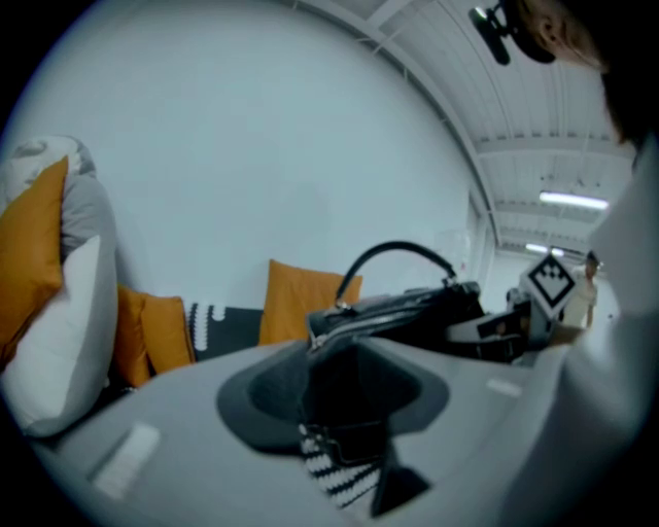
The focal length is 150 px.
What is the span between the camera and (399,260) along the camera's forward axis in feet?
3.26

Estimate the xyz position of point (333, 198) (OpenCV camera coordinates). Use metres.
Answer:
(0.009, -0.315, 0.706)

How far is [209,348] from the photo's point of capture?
0.45 meters

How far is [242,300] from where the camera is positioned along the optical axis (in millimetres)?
576

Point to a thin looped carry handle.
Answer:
(397, 245)

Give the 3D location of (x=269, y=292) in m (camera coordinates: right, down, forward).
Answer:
(-0.234, 0.109, 0.558)

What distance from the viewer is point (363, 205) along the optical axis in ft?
2.62

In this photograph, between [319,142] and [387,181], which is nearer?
[319,142]

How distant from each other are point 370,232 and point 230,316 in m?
0.79

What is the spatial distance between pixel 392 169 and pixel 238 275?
105.1 cm

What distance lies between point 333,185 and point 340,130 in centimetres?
32.7

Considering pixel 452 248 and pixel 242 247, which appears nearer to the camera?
pixel 242 247

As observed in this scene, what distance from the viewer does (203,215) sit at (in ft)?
1.49

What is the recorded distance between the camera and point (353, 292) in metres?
0.60

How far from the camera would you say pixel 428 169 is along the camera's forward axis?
1.07 meters

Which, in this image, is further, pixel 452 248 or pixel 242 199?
pixel 452 248

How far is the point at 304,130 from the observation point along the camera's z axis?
1.883 ft

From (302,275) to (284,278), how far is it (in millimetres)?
67
